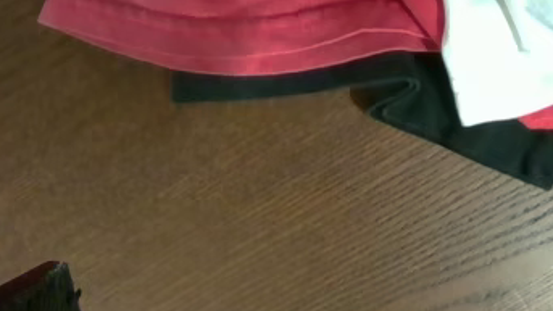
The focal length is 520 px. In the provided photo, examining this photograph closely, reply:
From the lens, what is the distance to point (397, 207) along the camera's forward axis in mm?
209

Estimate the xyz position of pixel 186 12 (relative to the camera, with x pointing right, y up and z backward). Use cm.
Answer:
(-3.4, 5.5, -19.9)

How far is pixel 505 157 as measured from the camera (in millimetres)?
197

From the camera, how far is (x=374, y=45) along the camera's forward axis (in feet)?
0.606

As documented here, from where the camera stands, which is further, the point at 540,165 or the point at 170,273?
the point at 170,273

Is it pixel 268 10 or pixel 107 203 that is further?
pixel 107 203

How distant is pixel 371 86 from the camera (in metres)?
0.201

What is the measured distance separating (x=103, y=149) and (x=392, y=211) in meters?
0.118

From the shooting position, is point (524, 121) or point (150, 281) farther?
point (150, 281)

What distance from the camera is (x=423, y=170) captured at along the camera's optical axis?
205 millimetres

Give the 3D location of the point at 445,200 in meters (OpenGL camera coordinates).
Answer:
(0.068, -0.018, -0.207)

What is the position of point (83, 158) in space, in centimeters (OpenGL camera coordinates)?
(-7.7, -0.1, -21.6)

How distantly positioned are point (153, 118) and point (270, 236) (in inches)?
2.59

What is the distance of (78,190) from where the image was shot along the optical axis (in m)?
0.219

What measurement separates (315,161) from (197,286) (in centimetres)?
6.9

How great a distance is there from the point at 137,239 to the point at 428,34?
0.139 meters

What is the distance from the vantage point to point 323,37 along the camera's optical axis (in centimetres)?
19.0

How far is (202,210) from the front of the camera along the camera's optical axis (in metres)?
0.215

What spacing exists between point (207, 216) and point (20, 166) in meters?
0.078

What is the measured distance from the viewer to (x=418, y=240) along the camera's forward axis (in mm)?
210

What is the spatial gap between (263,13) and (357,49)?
0.127ft
